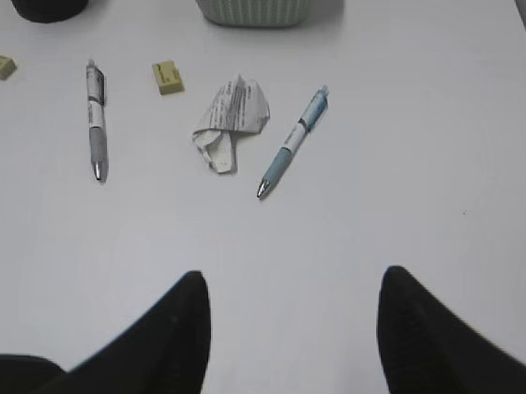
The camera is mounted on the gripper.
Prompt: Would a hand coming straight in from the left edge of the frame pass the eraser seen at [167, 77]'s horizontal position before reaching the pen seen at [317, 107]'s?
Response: yes

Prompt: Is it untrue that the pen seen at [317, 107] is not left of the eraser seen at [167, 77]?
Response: no

